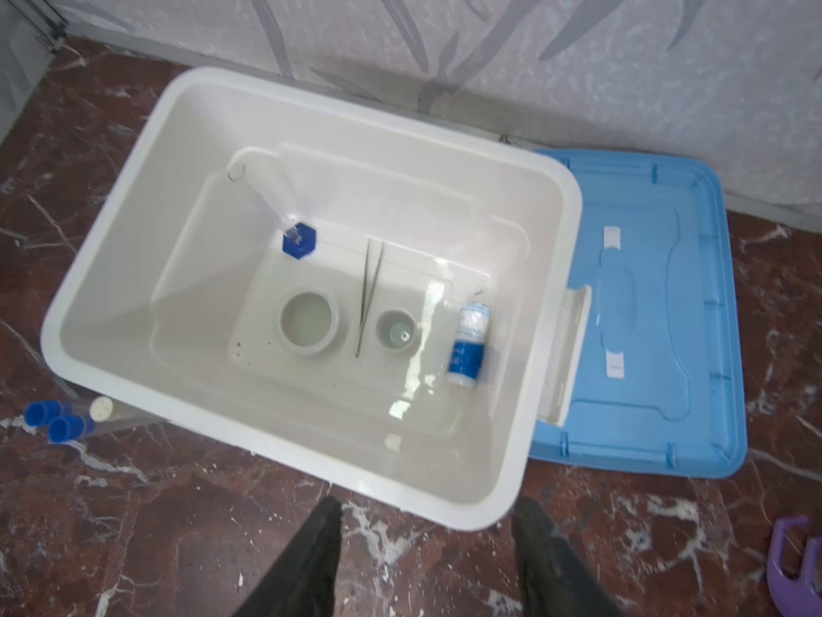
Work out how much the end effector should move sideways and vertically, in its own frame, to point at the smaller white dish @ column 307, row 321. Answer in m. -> 0.123 meters to the left, then 0.093 meters down
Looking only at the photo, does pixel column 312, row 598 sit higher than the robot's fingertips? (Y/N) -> N
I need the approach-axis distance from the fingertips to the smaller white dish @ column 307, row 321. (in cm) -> 27.6 centimeters
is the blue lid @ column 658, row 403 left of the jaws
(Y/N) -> N
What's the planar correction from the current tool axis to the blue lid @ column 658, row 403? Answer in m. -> 0.253 meters to the right, then 0.160 meters down
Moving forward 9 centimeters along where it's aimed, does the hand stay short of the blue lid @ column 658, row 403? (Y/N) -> Y
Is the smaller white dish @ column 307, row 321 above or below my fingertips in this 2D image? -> above
